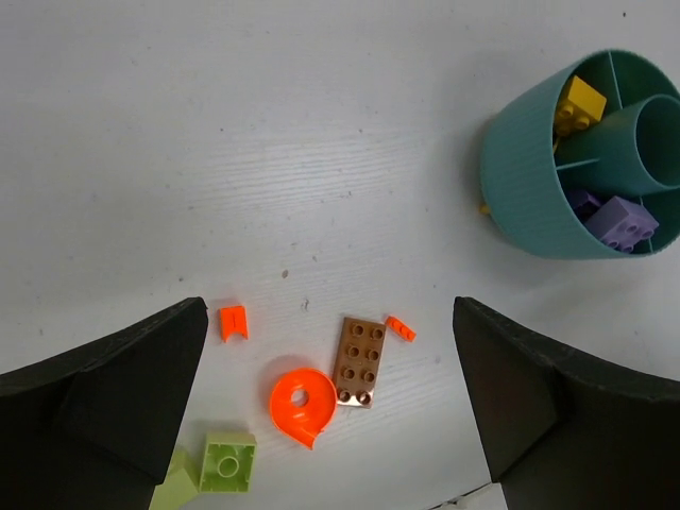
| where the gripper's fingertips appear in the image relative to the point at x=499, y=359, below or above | above |
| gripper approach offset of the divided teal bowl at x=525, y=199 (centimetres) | 14.0 |
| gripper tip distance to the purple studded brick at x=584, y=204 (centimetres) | 23.2 |
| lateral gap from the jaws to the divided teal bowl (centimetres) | right 13.7 |
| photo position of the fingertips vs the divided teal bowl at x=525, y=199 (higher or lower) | lower |
